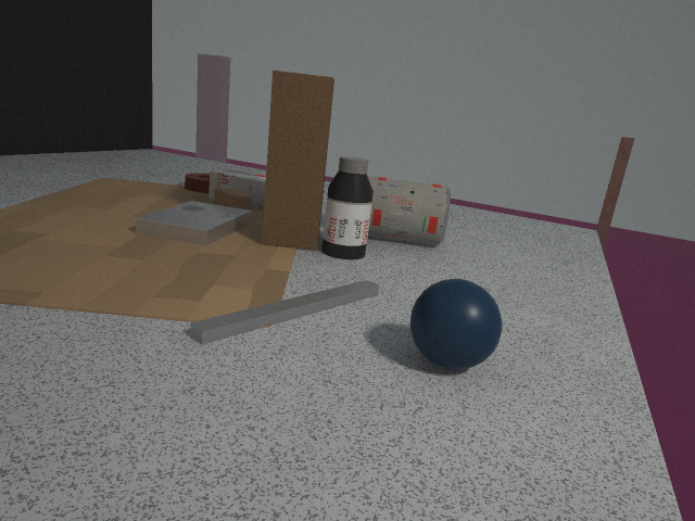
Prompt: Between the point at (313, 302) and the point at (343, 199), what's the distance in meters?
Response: 0.16

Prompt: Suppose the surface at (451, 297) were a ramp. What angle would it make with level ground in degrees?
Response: 37

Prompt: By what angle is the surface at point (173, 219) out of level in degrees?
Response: 2

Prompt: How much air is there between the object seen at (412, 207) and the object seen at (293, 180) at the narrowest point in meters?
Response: 0.04

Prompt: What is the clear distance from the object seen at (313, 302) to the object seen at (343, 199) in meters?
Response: 0.08

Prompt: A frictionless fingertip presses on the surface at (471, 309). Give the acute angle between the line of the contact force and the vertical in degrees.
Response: 48

